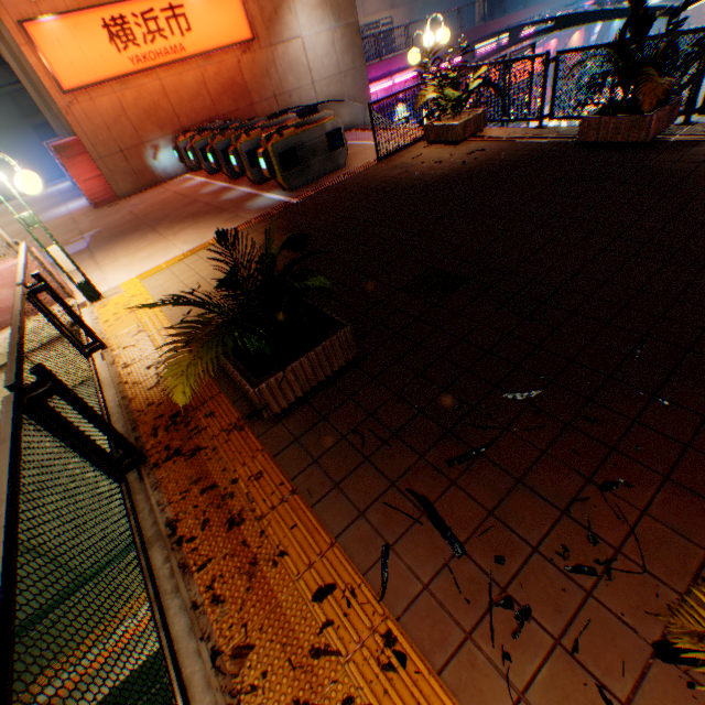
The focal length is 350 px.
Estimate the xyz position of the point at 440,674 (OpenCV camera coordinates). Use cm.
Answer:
(42, 156, 171)

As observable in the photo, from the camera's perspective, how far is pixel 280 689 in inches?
70.7

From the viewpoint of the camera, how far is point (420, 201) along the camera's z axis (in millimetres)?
6160

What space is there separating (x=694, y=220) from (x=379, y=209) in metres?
4.22

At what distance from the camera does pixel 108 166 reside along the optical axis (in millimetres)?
12102

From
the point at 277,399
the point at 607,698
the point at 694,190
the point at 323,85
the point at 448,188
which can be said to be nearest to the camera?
the point at 607,698

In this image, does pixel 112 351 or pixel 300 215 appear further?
pixel 300 215

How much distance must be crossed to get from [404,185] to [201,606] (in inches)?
278

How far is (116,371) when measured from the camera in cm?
438

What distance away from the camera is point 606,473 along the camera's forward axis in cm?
220

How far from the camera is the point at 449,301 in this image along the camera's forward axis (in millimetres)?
3859

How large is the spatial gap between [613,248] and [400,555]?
3914mm

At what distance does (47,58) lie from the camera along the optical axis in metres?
10.2

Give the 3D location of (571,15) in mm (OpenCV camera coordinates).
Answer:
(9547, -14693, 15391)

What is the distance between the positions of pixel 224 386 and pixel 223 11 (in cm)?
1506

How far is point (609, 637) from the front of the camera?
5.47 feet

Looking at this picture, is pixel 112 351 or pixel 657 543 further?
pixel 112 351

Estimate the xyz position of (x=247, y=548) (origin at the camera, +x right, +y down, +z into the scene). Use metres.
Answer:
(-0.71, 1.31, 2.37)

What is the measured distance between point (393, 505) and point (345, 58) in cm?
1910

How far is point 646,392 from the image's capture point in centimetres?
254

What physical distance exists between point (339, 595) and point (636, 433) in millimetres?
2160

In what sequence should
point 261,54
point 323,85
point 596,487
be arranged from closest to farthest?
point 596,487
point 261,54
point 323,85
